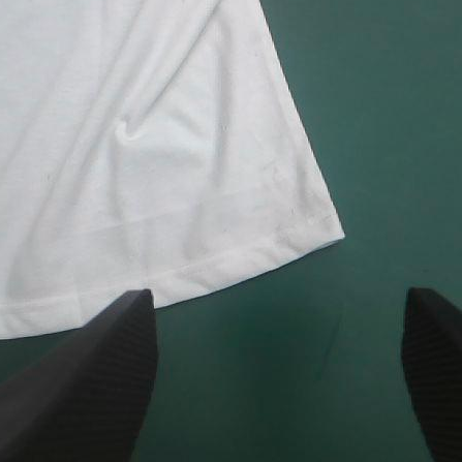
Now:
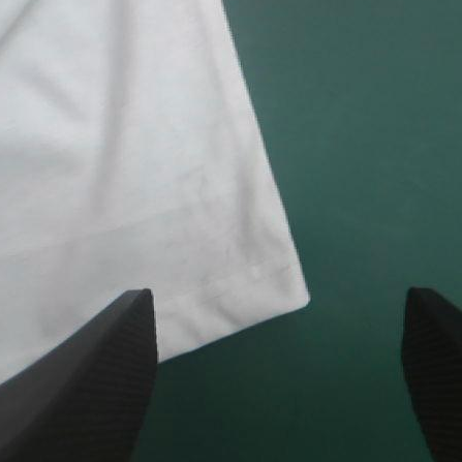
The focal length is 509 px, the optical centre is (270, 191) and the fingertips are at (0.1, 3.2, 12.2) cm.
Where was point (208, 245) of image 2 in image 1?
[280, 207]
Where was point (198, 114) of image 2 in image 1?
[270, 131]
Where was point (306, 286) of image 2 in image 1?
[341, 227]
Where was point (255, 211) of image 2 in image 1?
[308, 185]
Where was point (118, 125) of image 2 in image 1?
[224, 139]
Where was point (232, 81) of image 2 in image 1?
[289, 111]
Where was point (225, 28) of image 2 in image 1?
[284, 81]
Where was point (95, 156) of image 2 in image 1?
[211, 157]
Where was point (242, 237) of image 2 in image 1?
[300, 201]
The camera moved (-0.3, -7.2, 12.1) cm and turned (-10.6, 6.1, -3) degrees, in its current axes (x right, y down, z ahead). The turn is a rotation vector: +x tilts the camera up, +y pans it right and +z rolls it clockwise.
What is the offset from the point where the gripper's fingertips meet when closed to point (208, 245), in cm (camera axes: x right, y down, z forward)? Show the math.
In image 1: (280, 207)
Lens distortion: small
Corrected for the turn = (280, 207) rotated by (10.6, -6.1, 3) degrees = (227, 111)
Disparity in y = 111 - 245 = -134 px
Pixels from centre = 111 - 191 = -80 px
Depth = (focal length × move down - pixels from centre × move ahead) / disparity = (509 × (-7.2) - (-80) × 12.1) / (-134) = (-3664.8 - (-968)) / (-134) = -2696.8 / (-134) = 20.1 cm
Right of the camera = (x - centre x) × depth / focal length = (208 - 270) × 20.1 / 509 = -2.4 cm
Down from the camera = (y - centre y) × depth / focal length = (245 - 191) × 20.1 / 509 = 2.1 cm
From the fingertips = (right, down, depth) - fingertips = (-2.4, 2.1, 20.1) - (0.1, 3.2, 12.2) = (-2.5, -1.1, 7.9) cm
Between the fingers? no
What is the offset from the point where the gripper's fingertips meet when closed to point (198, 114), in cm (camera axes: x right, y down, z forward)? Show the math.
In image 1: (270, 131)
Lens distortion: small
Corrected for the turn = (270, 131) rotated by (10.6, -6.1, 3) degrees = (220, 30)
Disparity in y = 30 - 114 = -84 px
Pixels from centre = 30 - 191 = -161 px
Depth = (focal length × move down - pixels from centre × move ahead) / disparity = (509 × (-7.2) - (-161) × 12.1) / (-84) = (-3664.8 - (-1948.1)) / (-84) = -1716.7 / (-84) = 20.4 cm
Right of the camera = (x - centre x) × depth / focal length = (198 - 270) × 20.4 / 509 = -2.9 cm
Down from the camera = (y - centre y) × depth / focal length = (114 - 191) × 20.4 / 509 = -3.1 cm
From the fingertips = (right, down, depth) - fingertips = (-2.9, -3.1, 20.4) - (0.1, 3.2, 12.2) = (-3.0, -6.3, 8.2) cm
Between the fingers? no
